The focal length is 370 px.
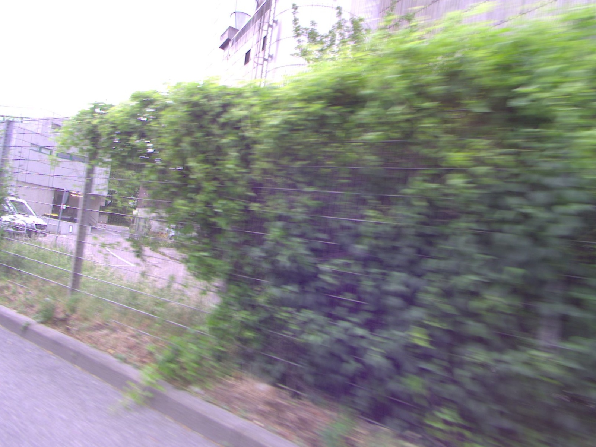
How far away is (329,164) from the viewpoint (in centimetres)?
349

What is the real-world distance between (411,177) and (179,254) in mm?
2260

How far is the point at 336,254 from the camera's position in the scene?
3.07 meters

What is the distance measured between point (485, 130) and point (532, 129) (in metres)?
0.27

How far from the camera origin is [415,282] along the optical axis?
2503 mm

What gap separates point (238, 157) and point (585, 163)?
8.23ft

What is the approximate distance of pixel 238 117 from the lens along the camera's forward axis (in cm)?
335

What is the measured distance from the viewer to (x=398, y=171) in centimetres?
280

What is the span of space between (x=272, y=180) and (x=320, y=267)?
1.19m

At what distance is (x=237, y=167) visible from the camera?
3.25 metres

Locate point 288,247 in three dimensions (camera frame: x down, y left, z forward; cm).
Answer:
(19, 8, 297)

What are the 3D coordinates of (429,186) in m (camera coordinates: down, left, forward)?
(-0.24, -0.87, 2.46)

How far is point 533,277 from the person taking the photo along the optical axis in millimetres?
2172

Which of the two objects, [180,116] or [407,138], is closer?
[407,138]

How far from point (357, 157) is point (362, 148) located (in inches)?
3.1

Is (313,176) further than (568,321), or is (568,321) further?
(313,176)

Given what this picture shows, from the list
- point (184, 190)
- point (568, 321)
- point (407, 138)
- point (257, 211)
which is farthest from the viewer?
point (184, 190)

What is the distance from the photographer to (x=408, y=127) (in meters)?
2.63

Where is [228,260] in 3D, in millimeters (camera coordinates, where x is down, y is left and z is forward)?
(331, 656, 3428)

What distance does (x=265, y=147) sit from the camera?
121 inches

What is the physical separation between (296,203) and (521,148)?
1.61 metres

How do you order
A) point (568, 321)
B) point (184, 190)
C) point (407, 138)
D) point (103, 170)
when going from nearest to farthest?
1. point (568, 321)
2. point (407, 138)
3. point (184, 190)
4. point (103, 170)
